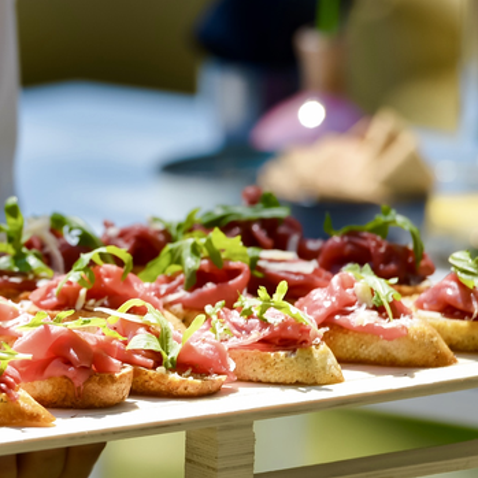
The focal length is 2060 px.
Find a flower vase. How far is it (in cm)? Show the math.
Pixel: (312, 96)
Opposite edges: (274, 152), (343, 36)
Size in the image = √((343 - 274)² + (152 - 36)²) = 135 px
Actual size ≈ 13.5 cm
Depth = focal length × actual size / size in the image = 2060 × 13.5 / 135 = 206.0 cm
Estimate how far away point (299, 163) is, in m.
1.809
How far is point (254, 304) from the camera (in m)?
1.111
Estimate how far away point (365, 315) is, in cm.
112.3
